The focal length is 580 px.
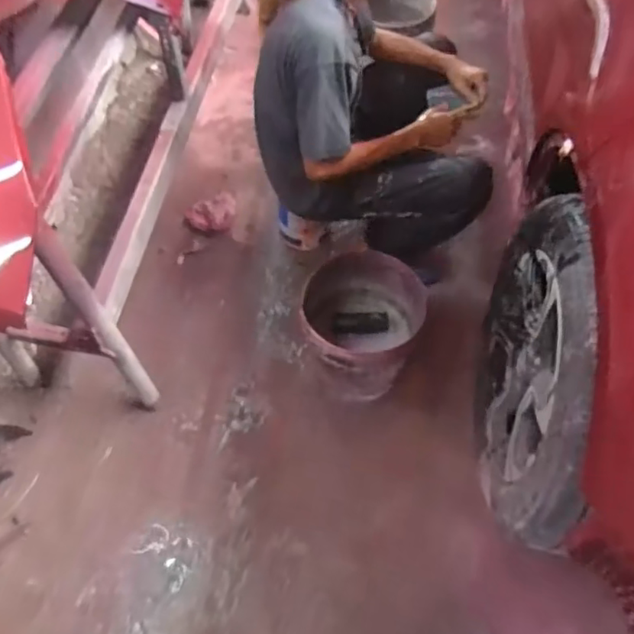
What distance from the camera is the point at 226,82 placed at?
2.130 meters

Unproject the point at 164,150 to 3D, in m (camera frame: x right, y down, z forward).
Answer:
(-0.404, -0.440, 1.544)

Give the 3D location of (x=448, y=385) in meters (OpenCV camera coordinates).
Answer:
(0.349, 0.182, 1.555)

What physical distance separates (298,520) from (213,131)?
1.391 meters

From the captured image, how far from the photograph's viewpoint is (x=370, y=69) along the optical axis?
1601 millimetres

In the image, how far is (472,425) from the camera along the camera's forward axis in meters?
1.520

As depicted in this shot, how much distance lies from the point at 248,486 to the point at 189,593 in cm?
26.8

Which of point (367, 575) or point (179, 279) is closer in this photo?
point (367, 575)

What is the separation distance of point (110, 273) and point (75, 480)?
51.2 cm

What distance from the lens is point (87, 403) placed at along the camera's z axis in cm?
155.7

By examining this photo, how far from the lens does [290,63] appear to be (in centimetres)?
118.4

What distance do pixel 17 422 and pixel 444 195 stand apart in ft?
3.931

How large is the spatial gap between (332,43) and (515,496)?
0.915 metres

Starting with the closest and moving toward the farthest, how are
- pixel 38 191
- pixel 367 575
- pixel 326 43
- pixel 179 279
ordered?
pixel 38 191 → pixel 326 43 → pixel 367 575 → pixel 179 279

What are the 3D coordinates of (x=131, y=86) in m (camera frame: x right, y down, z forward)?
(-0.674, -0.839, 2.122)

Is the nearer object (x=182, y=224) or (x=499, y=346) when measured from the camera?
(x=499, y=346)

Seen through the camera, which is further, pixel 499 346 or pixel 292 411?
pixel 292 411

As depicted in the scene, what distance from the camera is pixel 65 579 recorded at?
4.372 ft

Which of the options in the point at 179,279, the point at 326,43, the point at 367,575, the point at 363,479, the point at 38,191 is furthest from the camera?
the point at 179,279

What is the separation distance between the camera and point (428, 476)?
1.488 meters

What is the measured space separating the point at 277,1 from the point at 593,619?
1474mm

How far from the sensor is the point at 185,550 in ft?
4.416

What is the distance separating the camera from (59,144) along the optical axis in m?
0.992
